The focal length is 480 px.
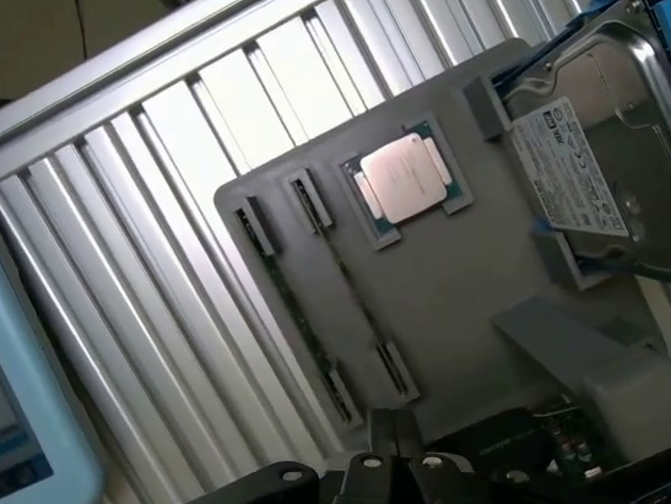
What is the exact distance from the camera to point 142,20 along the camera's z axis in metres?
1.126

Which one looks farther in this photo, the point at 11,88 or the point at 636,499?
the point at 11,88

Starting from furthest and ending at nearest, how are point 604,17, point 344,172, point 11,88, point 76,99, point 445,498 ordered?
point 11,88
point 76,99
point 344,172
point 604,17
point 445,498

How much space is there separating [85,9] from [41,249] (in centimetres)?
108.5

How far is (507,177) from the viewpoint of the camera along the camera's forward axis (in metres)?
0.282

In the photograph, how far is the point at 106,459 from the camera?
0.293m

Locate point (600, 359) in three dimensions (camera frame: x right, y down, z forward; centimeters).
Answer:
(9.7, 4.0, 17.3)

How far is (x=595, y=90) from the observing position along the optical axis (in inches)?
6.45

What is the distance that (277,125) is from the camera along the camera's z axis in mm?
292

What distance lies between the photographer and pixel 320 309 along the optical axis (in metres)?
0.294

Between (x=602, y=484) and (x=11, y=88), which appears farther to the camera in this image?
(x=11, y=88)

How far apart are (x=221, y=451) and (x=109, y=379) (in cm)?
8.5

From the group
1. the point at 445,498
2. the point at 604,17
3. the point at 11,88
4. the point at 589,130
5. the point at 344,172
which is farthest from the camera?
the point at 11,88

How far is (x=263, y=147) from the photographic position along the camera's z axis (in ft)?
0.962

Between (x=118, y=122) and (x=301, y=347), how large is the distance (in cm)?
17.7

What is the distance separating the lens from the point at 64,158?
299mm

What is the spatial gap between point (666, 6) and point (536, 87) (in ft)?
0.259

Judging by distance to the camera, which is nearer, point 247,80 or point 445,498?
point 445,498

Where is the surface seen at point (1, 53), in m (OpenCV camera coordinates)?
(-0.794, -0.474, 1.159)

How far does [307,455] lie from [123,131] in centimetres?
23.3

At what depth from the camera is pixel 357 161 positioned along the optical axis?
0.274 meters

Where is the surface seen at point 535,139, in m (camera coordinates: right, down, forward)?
(0.096, -0.054, 0.227)

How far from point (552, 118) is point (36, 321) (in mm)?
299
